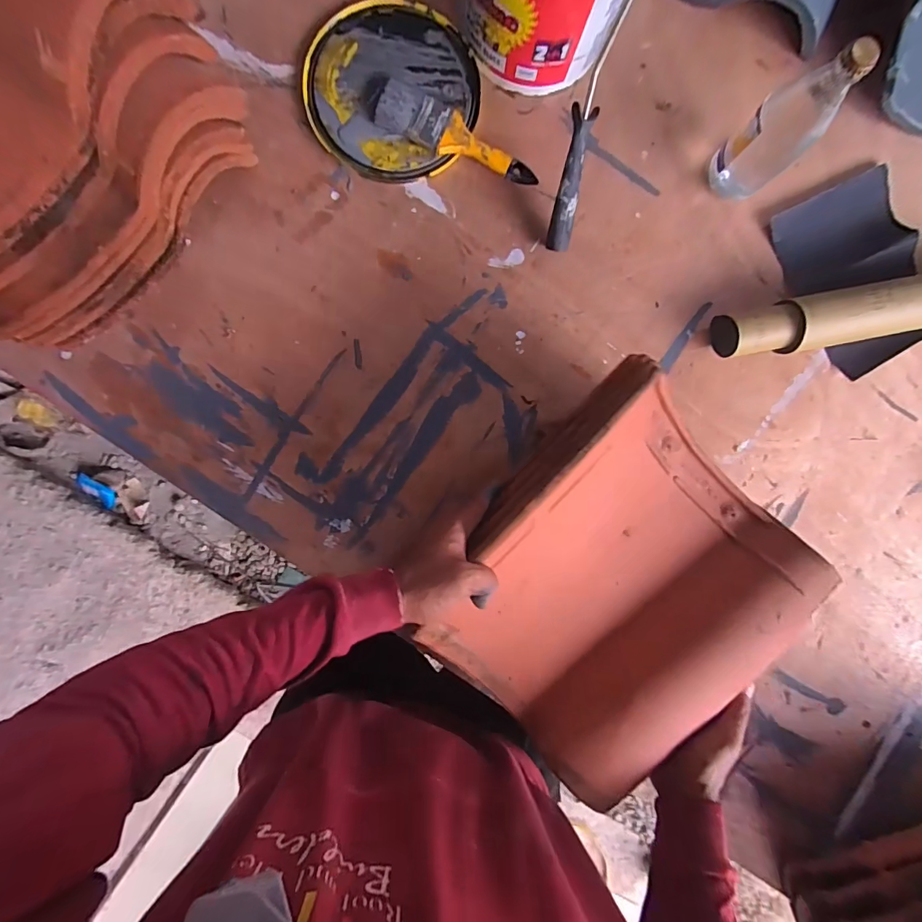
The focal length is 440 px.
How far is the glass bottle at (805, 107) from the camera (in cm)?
45.4
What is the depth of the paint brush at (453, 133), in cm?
50.4
